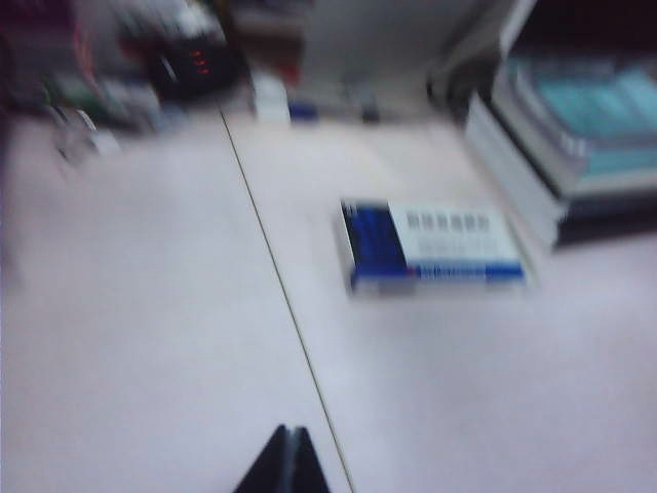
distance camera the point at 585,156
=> around 507 mm
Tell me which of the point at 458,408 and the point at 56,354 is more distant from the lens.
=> the point at 458,408
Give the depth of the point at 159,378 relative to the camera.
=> around 358 mm
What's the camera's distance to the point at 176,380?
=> around 360 mm
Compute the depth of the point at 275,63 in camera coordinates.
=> around 598 mm
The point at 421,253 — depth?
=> around 471 mm
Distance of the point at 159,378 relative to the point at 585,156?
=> around 474 mm
